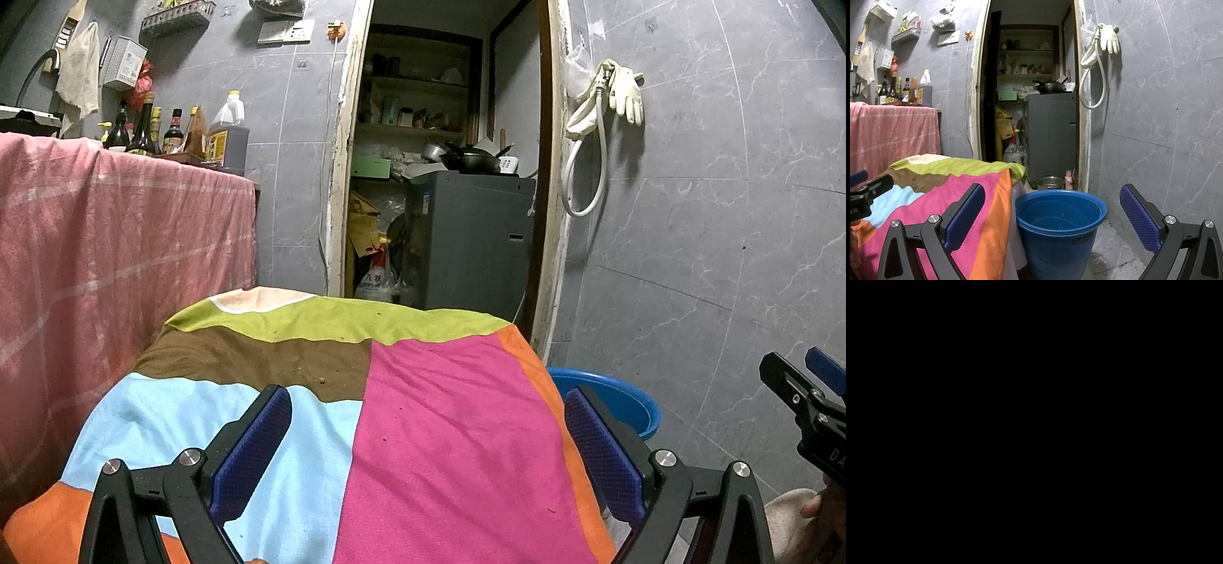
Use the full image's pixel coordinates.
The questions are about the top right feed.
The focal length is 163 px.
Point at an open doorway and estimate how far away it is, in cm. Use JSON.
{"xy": [1031, 67], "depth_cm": 214.1}
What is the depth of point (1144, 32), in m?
0.521
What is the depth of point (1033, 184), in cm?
139.5
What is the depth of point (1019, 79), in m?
2.135
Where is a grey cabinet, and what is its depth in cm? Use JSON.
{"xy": [1051, 133], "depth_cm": 137.4}
